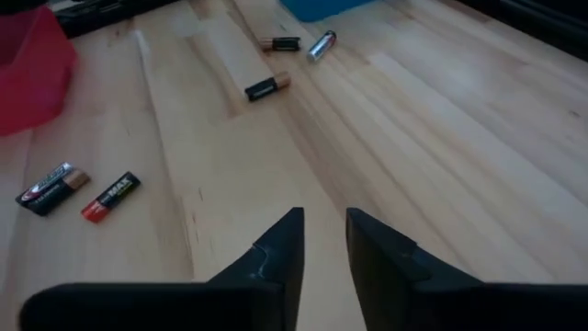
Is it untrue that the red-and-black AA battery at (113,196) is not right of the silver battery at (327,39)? no
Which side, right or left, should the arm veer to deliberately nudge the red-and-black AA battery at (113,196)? left
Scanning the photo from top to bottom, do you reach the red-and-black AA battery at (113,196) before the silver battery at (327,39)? no
